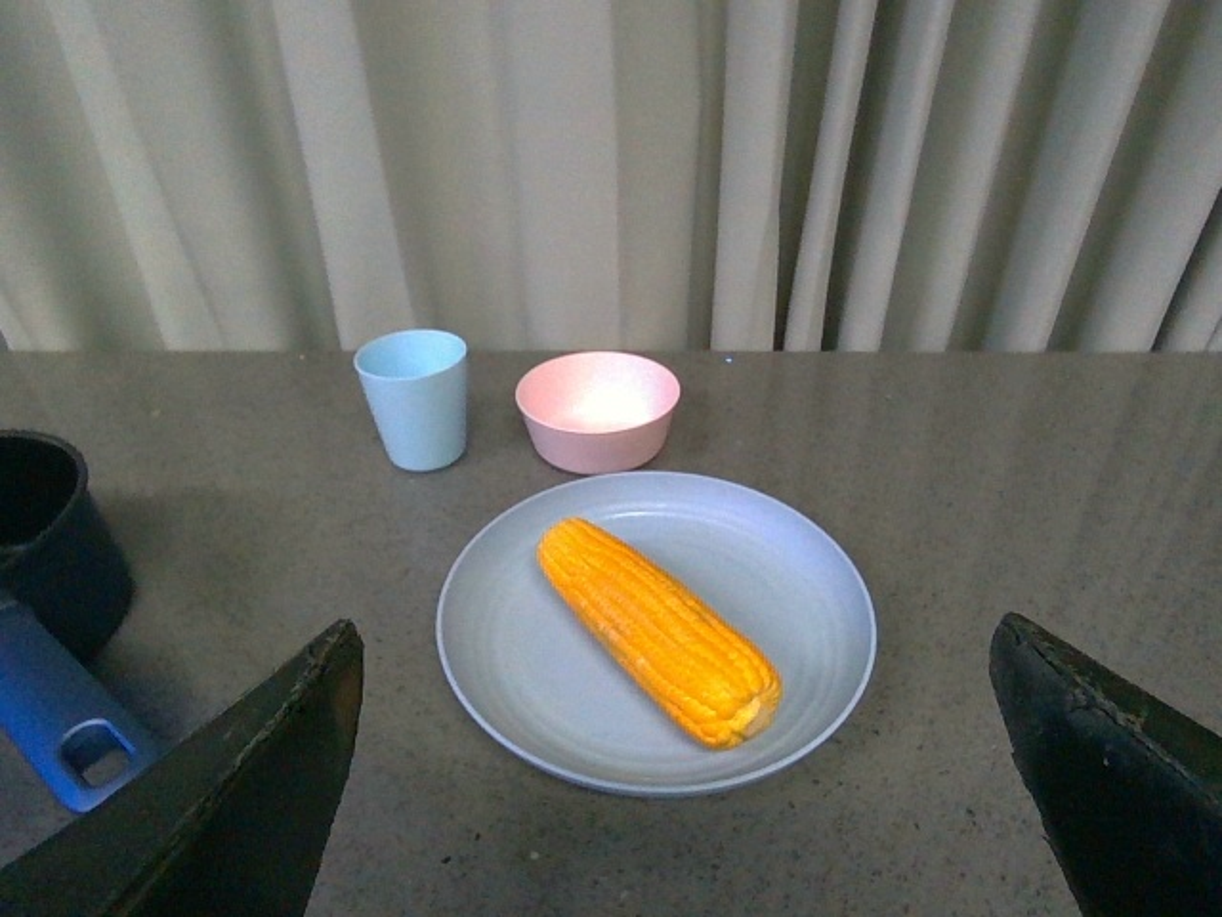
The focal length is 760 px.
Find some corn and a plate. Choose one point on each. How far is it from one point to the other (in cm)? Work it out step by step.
Corn: at (694, 663), depth: about 33.7 cm
Plate: at (527, 673), depth: about 38.3 cm
Difference in the image plane: about 8.0 cm
Depth difference = 38.3 - 33.7 = 4.6 cm
Total distance = sqrt(difference in the image plane^2 + depth difference^2) = sqrt(8.0^2 + 4.6^2) = 9.2 cm
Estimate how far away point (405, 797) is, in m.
0.33
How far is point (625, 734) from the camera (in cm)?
35.2
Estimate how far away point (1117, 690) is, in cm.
8.1
